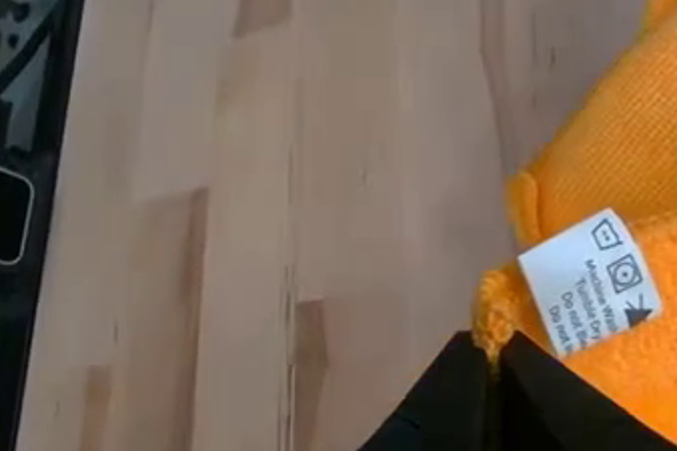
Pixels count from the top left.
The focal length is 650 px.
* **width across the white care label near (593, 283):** 2.1 centimetres
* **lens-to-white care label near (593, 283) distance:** 11.3 centimetres
